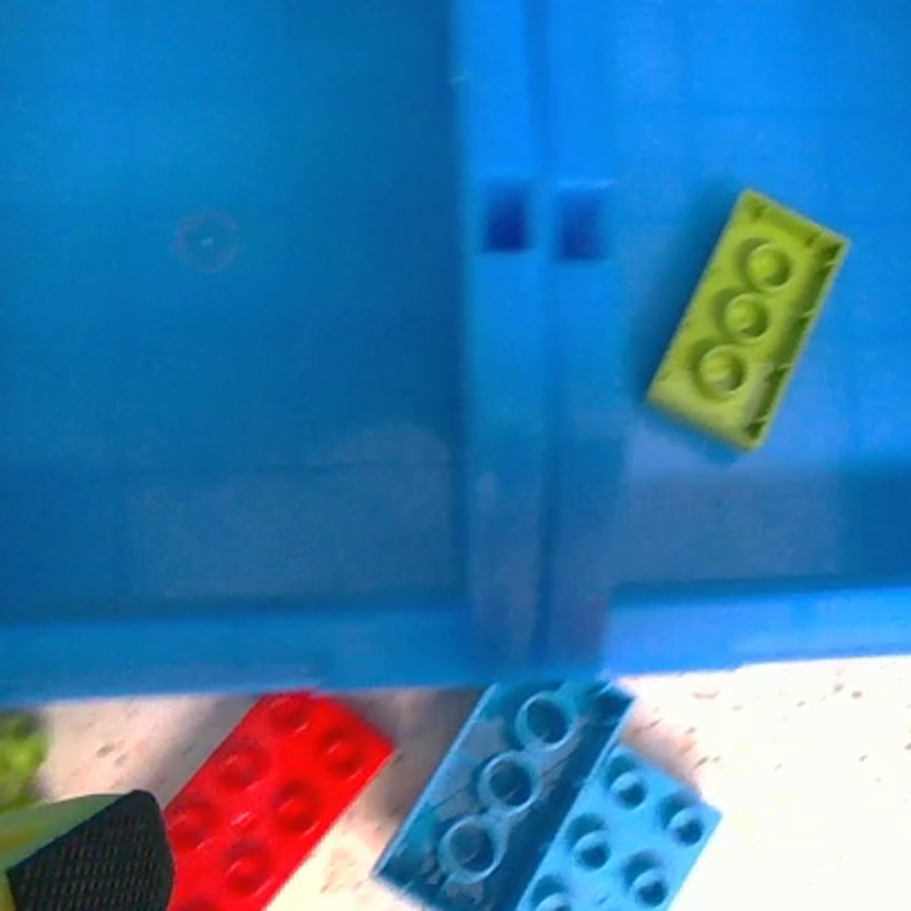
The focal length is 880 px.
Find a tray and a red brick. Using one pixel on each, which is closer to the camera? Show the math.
Tray: at (189, 645), depth ≈ 16.3 cm
Red brick: at (270, 822), depth ≈ 19.5 cm
Depths: 16.3 < 19.5
Closer: tray
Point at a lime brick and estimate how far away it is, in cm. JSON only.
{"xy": [748, 317], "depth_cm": 23.3}
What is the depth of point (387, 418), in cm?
22.6
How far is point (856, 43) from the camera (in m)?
0.259
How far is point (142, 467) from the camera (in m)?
0.217
